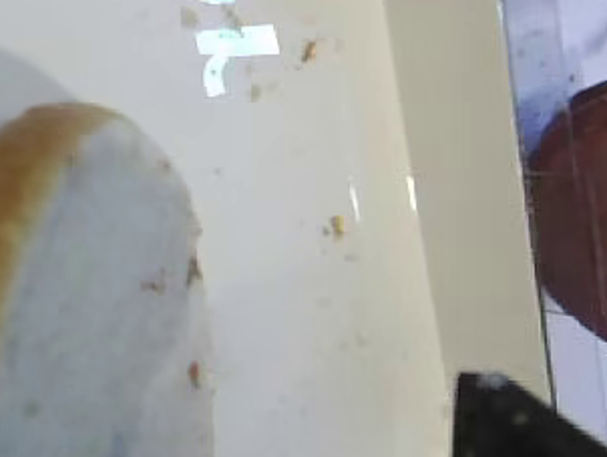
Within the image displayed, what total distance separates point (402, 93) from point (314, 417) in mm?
78

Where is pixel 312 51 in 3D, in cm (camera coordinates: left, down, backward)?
(-0.2, -3.7, -20.9)

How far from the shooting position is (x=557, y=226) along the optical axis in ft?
0.844

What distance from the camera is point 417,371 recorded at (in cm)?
24.9

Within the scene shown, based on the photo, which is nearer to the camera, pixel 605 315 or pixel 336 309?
pixel 336 309

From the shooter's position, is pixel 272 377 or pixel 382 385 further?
pixel 382 385

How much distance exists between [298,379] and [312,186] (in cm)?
4.1

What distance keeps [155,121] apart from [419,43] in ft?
0.261

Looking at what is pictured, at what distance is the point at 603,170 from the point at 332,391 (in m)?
0.085

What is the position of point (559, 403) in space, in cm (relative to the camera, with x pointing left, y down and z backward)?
(-6.3, 4.4, -25.7)

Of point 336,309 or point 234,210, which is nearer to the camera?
point 234,210

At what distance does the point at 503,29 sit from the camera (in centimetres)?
22.4

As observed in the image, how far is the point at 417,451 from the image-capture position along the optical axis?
0.824 feet

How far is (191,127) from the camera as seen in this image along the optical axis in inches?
7.15

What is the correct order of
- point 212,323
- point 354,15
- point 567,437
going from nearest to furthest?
point 567,437, point 212,323, point 354,15

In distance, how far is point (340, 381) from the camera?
224mm

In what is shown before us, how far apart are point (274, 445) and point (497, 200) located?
0.260 ft

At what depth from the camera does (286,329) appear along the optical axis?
0.207 m

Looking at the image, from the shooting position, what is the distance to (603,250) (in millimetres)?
253

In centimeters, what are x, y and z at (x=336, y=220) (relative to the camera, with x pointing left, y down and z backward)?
(-0.7, -0.2, -21.9)

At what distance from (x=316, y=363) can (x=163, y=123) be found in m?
0.069

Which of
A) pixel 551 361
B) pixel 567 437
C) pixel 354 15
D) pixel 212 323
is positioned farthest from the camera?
pixel 551 361

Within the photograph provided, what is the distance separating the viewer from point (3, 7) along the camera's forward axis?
0.147 meters
